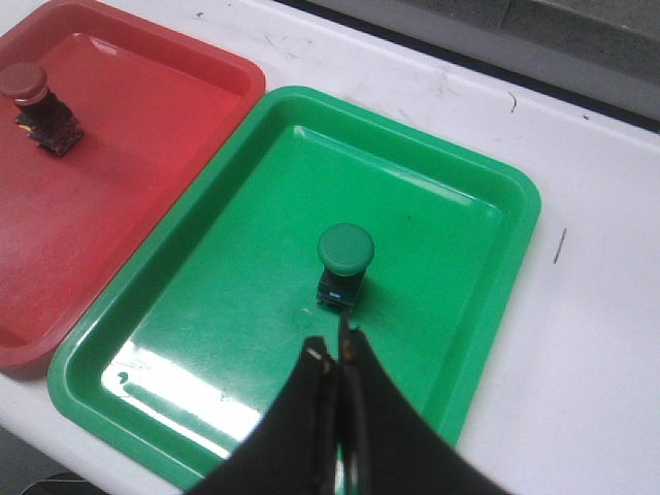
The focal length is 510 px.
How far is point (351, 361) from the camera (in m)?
0.097
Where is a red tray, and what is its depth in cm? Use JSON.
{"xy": [159, 97], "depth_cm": 49.4}
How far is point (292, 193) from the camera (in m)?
0.444
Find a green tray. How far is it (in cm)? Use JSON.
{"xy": [175, 363], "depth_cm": 36.3}
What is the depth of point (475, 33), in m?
0.505
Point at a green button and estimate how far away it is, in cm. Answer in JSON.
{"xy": [344, 244], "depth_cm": 33.4}
